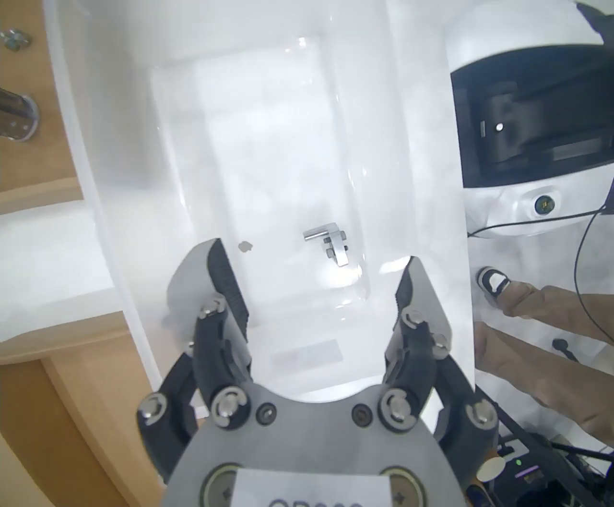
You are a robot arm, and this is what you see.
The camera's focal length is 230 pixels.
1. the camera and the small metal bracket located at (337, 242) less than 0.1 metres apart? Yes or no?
No
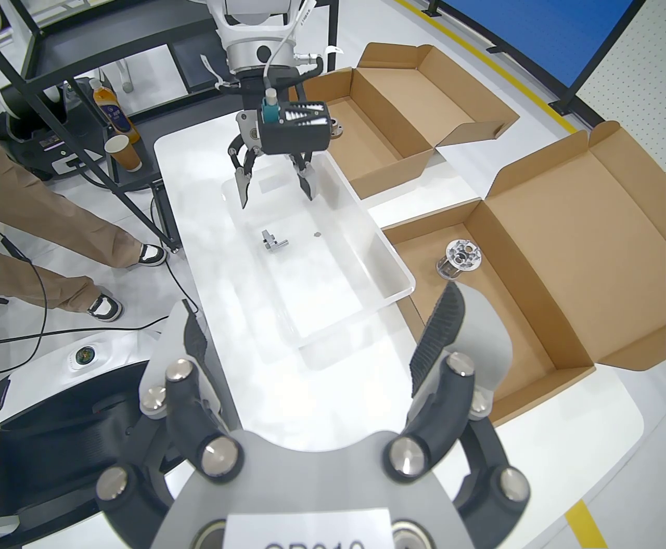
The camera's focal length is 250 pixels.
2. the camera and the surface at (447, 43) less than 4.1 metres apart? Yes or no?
Yes
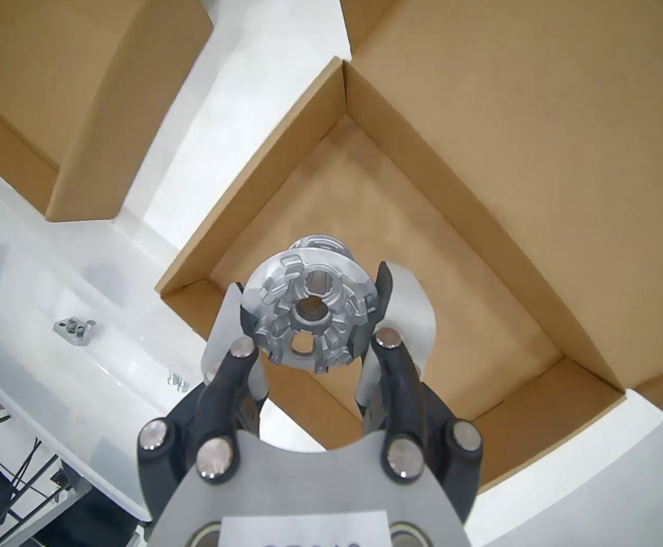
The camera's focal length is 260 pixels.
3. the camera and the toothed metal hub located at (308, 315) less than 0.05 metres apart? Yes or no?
No
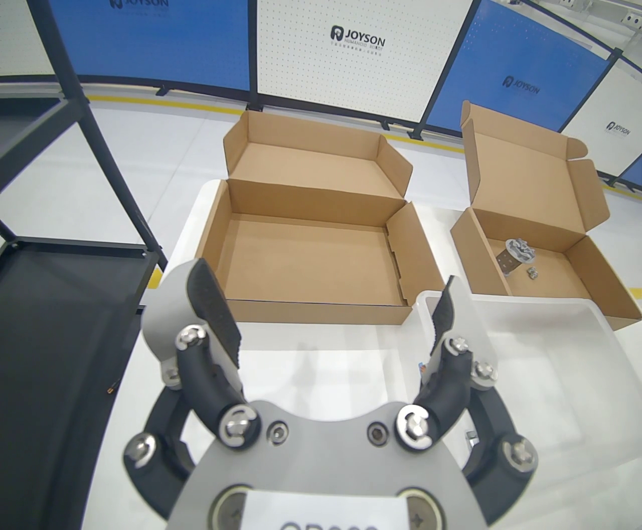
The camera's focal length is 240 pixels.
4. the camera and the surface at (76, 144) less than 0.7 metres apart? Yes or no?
No
